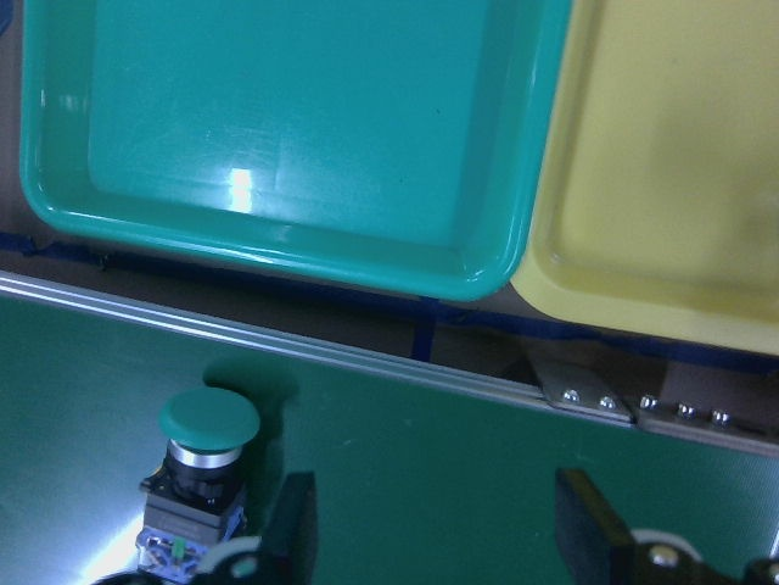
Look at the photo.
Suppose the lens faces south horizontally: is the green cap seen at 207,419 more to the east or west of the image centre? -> east
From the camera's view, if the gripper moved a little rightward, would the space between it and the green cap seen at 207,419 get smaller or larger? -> larger
